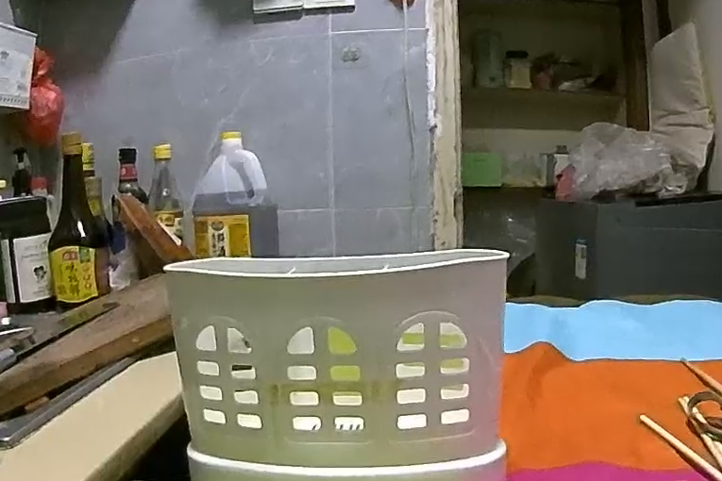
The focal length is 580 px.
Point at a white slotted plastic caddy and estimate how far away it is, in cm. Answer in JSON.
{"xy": [324, 373], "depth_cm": 28.4}
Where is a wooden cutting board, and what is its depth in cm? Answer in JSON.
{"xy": [141, 319], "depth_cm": 55.7}
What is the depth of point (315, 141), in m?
0.907
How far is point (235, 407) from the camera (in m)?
0.296
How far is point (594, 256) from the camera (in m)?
1.303
